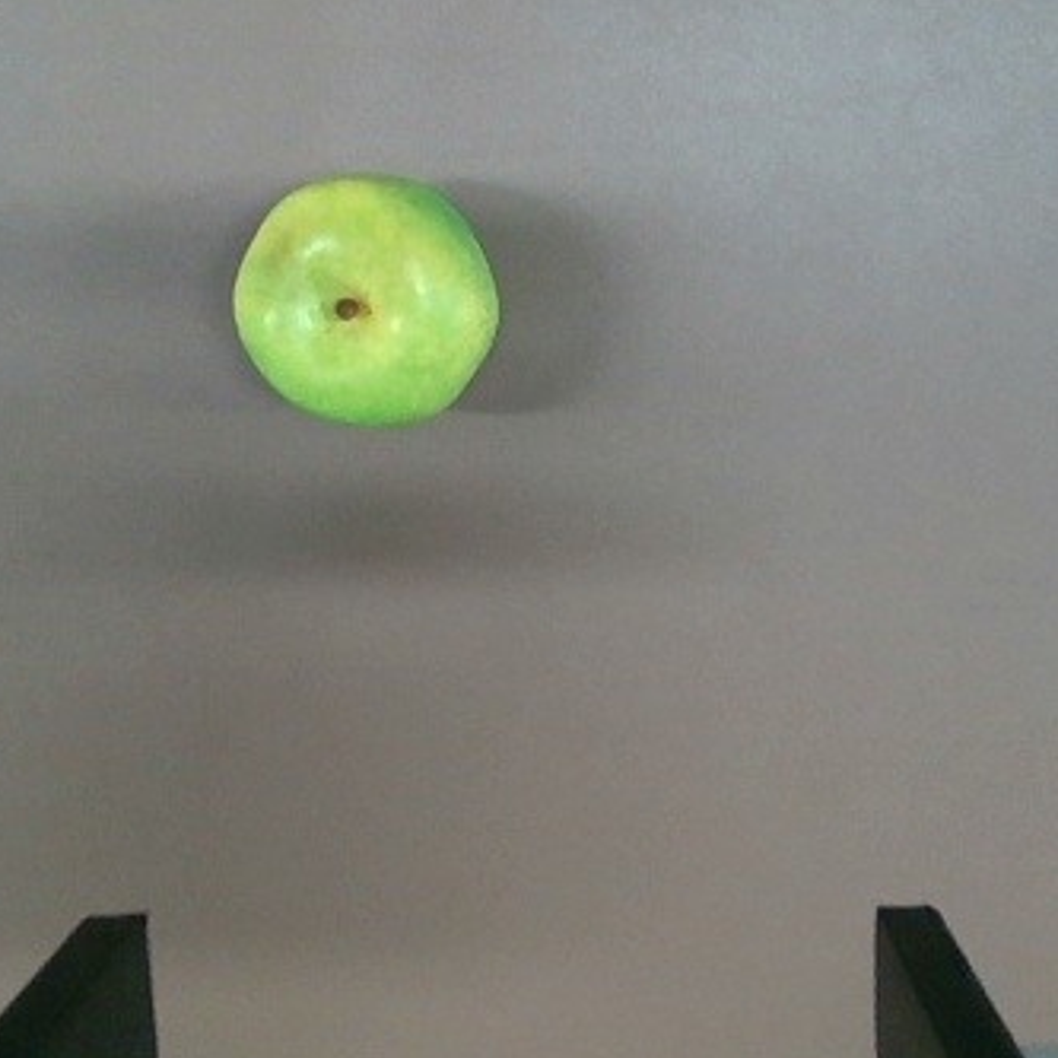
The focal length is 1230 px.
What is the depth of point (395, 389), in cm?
37.5
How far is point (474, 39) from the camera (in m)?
0.410
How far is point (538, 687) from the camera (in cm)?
46.7
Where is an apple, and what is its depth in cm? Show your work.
Location: (366, 287)
Opposite edges: (236, 300), (497, 300)
Size in the image = 497 - 236 = 261 px
True size ≈ 7.9 cm
Distance from the camera = focal length * true size / size in the image = 1230 * 7.9 / 261 = 37.2 cm
